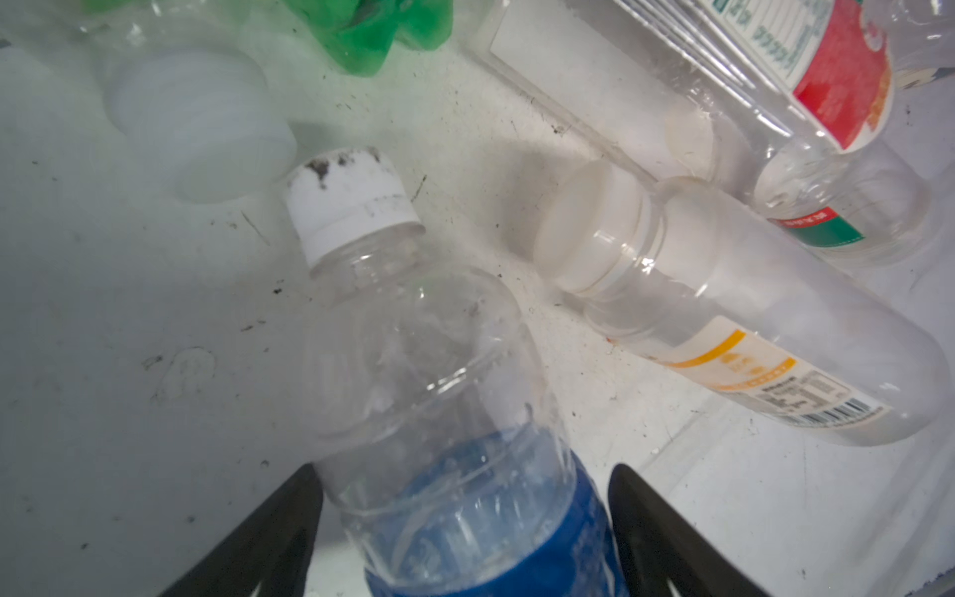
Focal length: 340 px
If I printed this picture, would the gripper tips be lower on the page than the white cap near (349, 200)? yes
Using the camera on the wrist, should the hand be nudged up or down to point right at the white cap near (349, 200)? up
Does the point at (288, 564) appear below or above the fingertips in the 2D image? below
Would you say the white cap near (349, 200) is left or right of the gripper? left
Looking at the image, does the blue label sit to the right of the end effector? yes
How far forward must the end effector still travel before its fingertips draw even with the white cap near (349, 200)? 18 millimetres
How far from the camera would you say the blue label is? 70 millimetres
